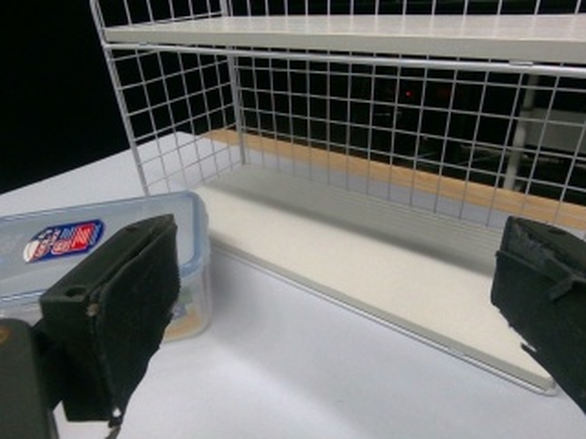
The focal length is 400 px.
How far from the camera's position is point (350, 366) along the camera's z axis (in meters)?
0.27

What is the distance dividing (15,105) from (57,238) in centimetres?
49.8

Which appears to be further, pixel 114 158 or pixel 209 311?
pixel 114 158

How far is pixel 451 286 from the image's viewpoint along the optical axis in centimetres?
31.3

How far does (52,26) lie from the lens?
67.3 cm

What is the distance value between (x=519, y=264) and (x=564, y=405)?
0.713 ft

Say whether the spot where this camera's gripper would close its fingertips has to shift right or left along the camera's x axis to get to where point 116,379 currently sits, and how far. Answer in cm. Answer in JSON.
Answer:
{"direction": "left", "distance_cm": 4.1}

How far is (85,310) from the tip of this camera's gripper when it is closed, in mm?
65

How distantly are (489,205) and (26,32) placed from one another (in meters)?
0.75

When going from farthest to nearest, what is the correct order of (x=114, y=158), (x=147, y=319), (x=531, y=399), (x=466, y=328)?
(x=114, y=158), (x=466, y=328), (x=531, y=399), (x=147, y=319)

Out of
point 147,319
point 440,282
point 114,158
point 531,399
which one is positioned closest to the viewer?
point 147,319

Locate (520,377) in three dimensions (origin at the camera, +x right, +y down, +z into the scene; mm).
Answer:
(144, 100, 248)

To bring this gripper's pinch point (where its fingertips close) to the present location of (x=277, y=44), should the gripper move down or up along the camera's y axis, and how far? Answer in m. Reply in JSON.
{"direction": "up", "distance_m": 0.123}

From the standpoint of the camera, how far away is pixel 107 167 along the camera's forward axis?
23.87 inches

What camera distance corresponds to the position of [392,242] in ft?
1.21

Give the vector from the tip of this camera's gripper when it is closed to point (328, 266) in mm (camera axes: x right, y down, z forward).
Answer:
(22, 32, 234)

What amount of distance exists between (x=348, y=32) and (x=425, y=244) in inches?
8.05

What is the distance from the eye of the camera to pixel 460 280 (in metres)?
0.32

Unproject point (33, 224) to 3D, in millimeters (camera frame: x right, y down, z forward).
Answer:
(-216, 4, 331)

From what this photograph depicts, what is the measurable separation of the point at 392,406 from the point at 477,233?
20.0 centimetres

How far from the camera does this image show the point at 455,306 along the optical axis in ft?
0.97

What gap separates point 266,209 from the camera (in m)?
0.44

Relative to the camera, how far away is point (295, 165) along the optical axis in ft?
1.83

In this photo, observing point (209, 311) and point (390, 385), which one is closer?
point (390, 385)

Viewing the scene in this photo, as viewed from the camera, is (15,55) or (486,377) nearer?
(486,377)

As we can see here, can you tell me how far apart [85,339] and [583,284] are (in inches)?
3.31

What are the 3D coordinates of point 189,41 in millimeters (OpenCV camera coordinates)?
(-80, -138, 308)
